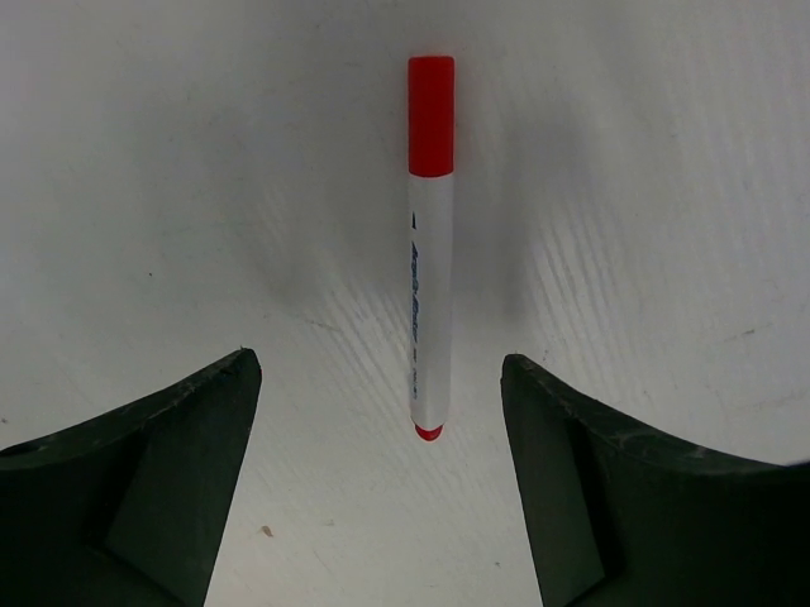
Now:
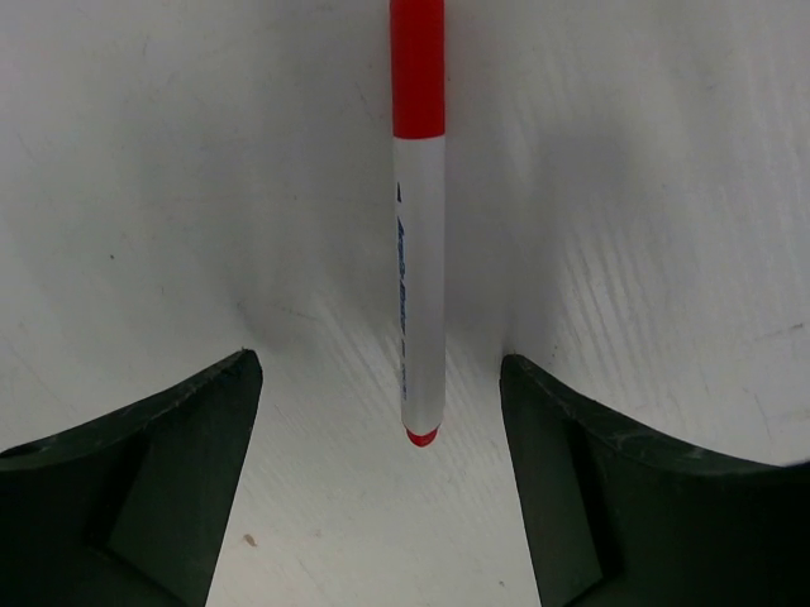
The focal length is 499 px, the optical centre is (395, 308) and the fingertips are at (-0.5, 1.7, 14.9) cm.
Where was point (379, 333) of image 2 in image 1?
[391, 340]
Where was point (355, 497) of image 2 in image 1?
[365, 488]
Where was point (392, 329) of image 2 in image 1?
[404, 336]
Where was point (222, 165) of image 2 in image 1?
[254, 194]
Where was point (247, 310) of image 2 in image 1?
[272, 322]
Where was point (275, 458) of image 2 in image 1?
[293, 453]
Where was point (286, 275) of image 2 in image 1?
[309, 290]
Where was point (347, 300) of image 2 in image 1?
[364, 312]
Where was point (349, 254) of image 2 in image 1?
[368, 273]
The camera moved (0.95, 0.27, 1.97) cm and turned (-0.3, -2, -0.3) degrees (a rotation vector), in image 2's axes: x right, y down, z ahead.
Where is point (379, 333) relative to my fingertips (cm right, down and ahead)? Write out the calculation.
In image 1: (391, 340)
Lens distortion: small
Without the rotation = (391, 340) rotated by (0.3, 2, 0.3) degrees = (408, 337)
Parallax in x = 408 − 379 = 29 px
Pixels from centre = 408 − 395 = 13 px
Depth = (focal length × move right − pixels from centre × move ahead) ÷ parallax = (499 × 0.95 − 13 × 1.97) ÷ 29 = (474.05 − 25.61) ÷ 29 = 448.44 ÷ 29 = 15.5 cm
Right of the camera = (x − centre x) × depth ÷ focal length = (379 − 395) × 15.5 ÷ 499 = -0.5 cm
Down from the camera = (y − centre y) × depth ÷ focal length = (333 − 308) × 15.5 ÷ 499 = 0.8 cm
Offset = (right, down, depth) − fingertips = (-0.5, 0.8, 15.5) − (-0.5, 1.7, 14.9) = (0.0, -0.9, 0.6) cm
Between the fingers? maybe
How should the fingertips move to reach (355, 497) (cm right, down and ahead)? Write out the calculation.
In image 1: (365, 488)
Lens distortion: small
Without the rotation = (365, 488) rotated by (0.3, 2, 0.3) degrees = (382, 485)
Parallax in x = 382 − 355 = 27 px
Pixels from centre = 382 − 395 = -13 px
Depth = (focal length × move right − pixels from centre × move ahead) ÷ parallax = (499 × 0.95 − (-13) × 1.97) ÷ 27 = (474.05 − (-25.61)) ÷ 27 = 499.66 ÷ 27 = 18.5 cm
Right of the camera = (x − centre x) × depth ÷ focal length = (355 − 395) × 18.5 ÷ 499 = -1.5 cm
Down from the camera = (y − centre y) × depth ÷ focal length = (497 − 308) × 18.5 ÷ 499 = 7.0 cm
Offset = (right, down, depth) − fingertips = (-1.5, 7.0, 18.5) − (-0.5, 1.7, 14.9) = (-1.0, 5.3, 3.6) cm
Between the fingers? no
